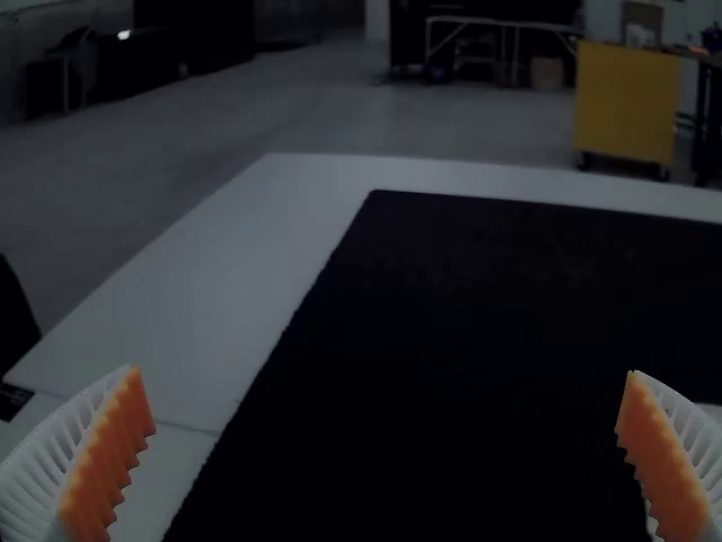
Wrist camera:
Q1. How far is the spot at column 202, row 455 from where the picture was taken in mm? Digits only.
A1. 394

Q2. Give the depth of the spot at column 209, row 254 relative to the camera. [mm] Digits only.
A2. 703

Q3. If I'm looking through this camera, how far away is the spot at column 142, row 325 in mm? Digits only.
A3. 552

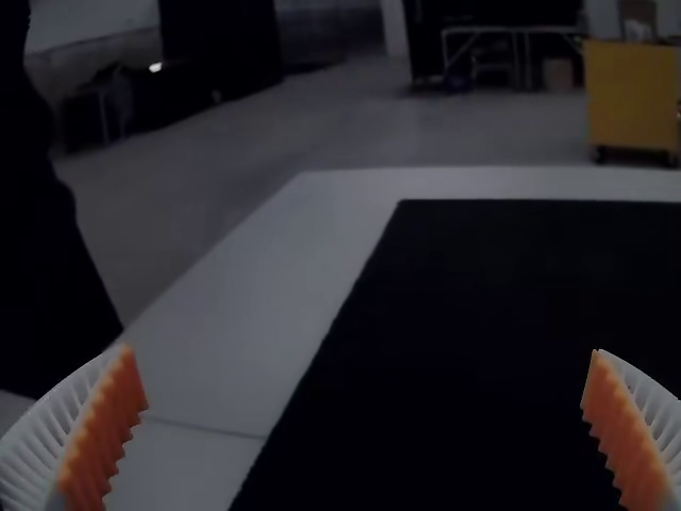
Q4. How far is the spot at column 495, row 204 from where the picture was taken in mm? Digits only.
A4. 855

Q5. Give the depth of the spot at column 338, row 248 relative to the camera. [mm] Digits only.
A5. 763

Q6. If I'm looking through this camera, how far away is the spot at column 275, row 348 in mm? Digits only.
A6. 553

